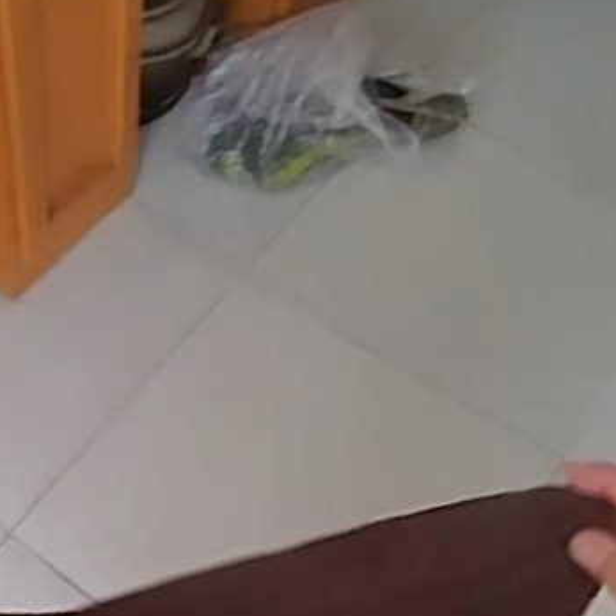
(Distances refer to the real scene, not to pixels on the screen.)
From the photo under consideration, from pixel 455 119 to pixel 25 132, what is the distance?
953mm

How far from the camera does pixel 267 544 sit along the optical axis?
1.509 metres

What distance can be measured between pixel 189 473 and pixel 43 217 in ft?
1.498

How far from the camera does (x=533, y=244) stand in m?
2.115

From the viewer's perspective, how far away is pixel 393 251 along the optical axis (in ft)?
6.398

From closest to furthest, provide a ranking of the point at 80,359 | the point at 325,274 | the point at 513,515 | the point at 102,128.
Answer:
the point at 513,515
the point at 102,128
the point at 80,359
the point at 325,274

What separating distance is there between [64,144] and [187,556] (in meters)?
0.635

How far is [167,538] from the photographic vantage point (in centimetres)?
147.0

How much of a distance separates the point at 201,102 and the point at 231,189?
0.588 feet

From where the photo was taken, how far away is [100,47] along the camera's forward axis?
1.425m

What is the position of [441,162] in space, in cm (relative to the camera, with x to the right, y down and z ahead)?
(28.2, -31.2, 211.4)

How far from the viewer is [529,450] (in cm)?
158.8

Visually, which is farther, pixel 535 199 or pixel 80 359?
pixel 535 199

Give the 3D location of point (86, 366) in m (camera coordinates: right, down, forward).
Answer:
(-0.390, 0.101, 1.739)

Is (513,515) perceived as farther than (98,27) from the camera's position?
No

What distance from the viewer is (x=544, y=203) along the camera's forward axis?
2.127 metres

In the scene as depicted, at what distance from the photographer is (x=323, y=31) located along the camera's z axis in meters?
1.803

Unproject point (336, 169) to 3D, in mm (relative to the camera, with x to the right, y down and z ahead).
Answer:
(54, -266, 1892)

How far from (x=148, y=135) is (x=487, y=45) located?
0.742m

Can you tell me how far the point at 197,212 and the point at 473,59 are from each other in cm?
69.5

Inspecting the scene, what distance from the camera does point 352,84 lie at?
5.973 ft

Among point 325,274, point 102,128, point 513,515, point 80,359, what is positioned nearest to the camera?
point 513,515

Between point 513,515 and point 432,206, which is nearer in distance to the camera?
point 513,515
